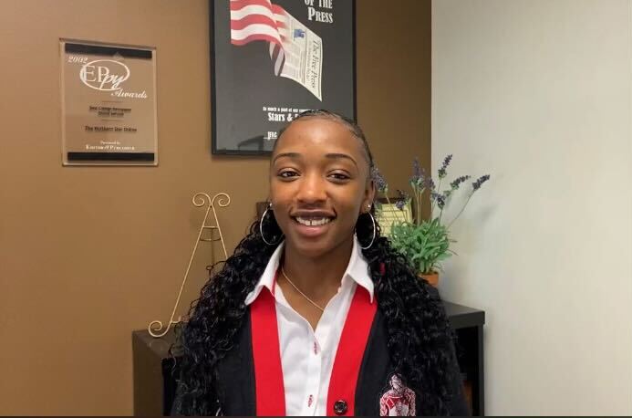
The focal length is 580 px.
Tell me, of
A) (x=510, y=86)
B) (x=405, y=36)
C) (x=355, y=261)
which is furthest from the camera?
(x=405, y=36)

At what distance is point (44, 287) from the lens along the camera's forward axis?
5.39 feet

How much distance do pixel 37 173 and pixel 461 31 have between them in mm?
1550

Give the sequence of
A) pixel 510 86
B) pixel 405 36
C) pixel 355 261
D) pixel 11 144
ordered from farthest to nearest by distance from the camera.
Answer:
pixel 405 36, pixel 510 86, pixel 11 144, pixel 355 261

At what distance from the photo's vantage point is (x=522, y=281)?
6.23 feet

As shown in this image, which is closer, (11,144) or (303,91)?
(11,144)

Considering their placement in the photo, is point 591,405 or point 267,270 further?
point 591,405

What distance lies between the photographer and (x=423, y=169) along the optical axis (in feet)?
7.54

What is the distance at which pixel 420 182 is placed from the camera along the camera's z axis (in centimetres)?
211

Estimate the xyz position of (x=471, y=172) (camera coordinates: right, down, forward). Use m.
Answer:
(0.57, -0.13, 2.11)

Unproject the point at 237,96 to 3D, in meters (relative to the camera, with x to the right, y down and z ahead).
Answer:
(-0.26, -0.38, 1.92)

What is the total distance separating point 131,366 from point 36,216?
20.9 inches

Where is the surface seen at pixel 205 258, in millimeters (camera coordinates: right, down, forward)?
(-362, 163, 1891)

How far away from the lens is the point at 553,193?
1786mm

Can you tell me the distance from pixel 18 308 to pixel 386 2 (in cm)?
167

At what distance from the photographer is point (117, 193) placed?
1.74 meters

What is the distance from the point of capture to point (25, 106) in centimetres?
161

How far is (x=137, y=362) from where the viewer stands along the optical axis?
174 centimetres

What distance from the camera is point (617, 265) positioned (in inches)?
63.8

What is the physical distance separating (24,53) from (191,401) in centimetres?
112

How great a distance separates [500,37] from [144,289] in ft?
4.75

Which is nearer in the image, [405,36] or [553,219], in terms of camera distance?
[553,219]

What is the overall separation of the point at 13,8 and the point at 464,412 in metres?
1.56
